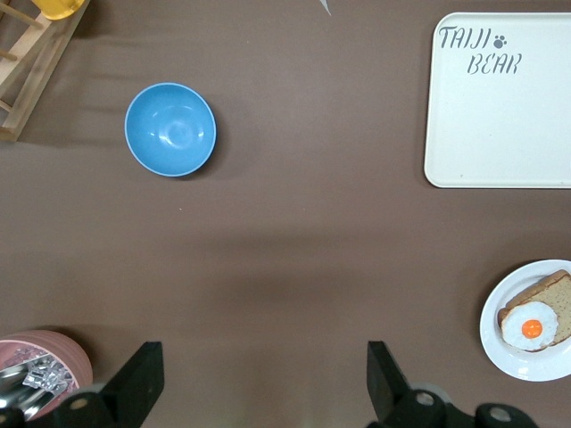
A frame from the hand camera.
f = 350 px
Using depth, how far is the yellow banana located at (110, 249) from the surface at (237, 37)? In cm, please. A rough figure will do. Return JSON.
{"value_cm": null}
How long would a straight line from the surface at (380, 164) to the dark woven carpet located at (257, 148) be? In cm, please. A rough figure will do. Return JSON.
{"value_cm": null}
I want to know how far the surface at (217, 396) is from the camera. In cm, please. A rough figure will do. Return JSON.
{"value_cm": 64}
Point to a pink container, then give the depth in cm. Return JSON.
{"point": [45, 371], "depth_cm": 60}
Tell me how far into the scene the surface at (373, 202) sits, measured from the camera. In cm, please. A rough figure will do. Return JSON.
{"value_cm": 57}
